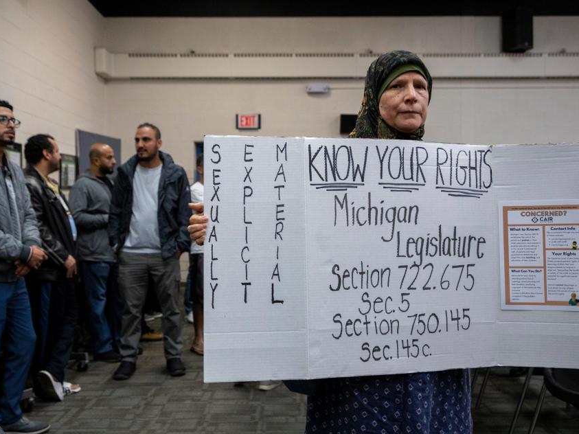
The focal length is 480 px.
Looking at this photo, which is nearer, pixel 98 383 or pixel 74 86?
pixel 98 383

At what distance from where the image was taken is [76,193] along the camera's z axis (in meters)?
3.71

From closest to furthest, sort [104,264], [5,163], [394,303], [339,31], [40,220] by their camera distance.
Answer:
1. [394,303]
2. [5,163]
3. [40,220]
4. [104,264]
5. [339,31]

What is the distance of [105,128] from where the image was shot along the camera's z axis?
6.88 m

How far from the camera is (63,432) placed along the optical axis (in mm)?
2509

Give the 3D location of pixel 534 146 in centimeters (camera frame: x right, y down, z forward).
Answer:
(58, -17, 113)

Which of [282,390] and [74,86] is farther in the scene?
[74,86]

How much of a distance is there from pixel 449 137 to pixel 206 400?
535cm

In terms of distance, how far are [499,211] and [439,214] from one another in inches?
5.9

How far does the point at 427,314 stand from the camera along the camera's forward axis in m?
1.10

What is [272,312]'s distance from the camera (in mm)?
1038

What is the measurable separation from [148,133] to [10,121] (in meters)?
0.96

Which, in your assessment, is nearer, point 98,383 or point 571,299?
point 571,299

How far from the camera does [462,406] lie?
1110 mm

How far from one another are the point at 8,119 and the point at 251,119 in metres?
4.63

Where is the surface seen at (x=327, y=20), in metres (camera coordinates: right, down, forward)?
(0.54, -2.79, 6.83)

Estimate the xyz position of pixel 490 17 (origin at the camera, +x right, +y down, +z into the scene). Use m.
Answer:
(2.86, -2.85, 6.83)

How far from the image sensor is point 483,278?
113cm

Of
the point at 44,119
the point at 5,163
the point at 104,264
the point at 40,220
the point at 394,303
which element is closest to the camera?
the point at 394,303

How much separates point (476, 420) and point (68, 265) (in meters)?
2.60

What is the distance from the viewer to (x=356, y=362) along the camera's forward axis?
1047mm

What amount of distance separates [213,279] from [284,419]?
193 cm

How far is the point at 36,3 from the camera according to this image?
486cm
